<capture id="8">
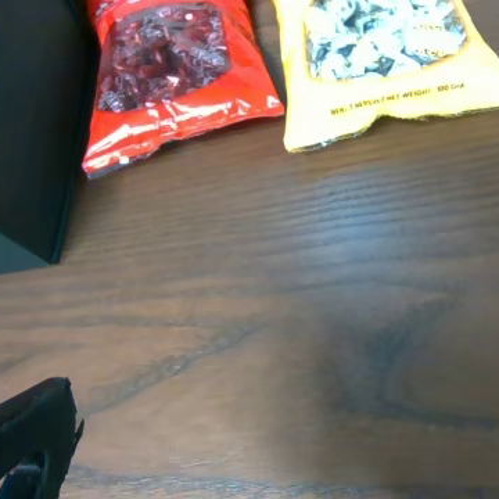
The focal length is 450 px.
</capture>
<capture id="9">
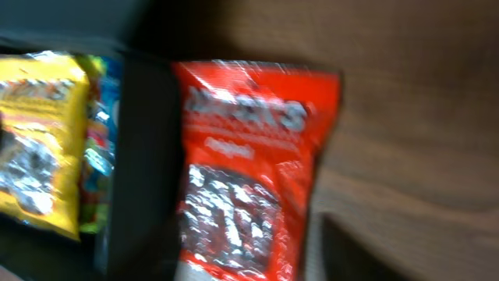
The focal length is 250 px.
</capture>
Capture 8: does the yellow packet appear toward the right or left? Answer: right
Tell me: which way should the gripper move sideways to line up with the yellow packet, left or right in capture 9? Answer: left
